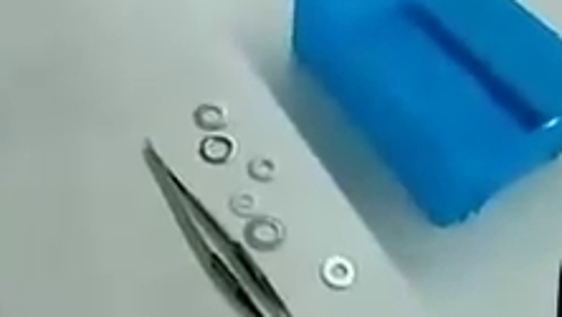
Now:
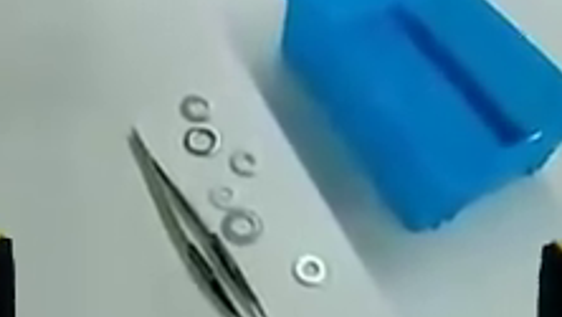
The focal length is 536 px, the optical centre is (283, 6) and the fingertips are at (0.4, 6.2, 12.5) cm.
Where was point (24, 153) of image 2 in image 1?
[37, 174]
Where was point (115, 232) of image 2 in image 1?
[134, 247]
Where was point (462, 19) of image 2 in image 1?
[474, 8]
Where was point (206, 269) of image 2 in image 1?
[231, 278]
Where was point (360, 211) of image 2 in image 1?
[385, 209]
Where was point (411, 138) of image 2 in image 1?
[432, 128]
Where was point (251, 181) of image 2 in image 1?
[271, 186]
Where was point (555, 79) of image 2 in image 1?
out of view
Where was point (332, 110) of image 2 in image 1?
[349, 108]
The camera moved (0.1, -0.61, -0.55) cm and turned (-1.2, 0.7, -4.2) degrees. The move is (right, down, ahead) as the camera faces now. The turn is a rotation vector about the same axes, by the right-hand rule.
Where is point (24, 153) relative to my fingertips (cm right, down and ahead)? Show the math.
Match in image 1: (37, 174)
Lens distortion: too large to triangulate
Depth by eye ≈ 25.2 cm
Right of the camera ≈ -13.7 cm
Down from the camera ≈ 7.8 cm
From the fingertips = (right, down, depth) − fingertips = (-13.7, 7.8, 25.2) − (0.4, 6.2, 12.5) = (-14.1, 1.6, 12.7) cm
Is that point where the fingertips would close? no
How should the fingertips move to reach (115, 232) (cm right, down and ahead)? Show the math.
Match in image 1: (134, 247)
Lens distortion: too large to triangulate
Depth by eye ≈ 22.8 cm
Right of the camera ≈ -7.9 cm
Down from the camera ≈ 10.6 cm
From the fingertips = (right, down, depth) − fingertips = (-7.9, 10.6, 22.8) − (0.4, 6.2, 12.5) = (-8.3, 4.4, 10.3) cm
Is that point where the fingertips would close? no
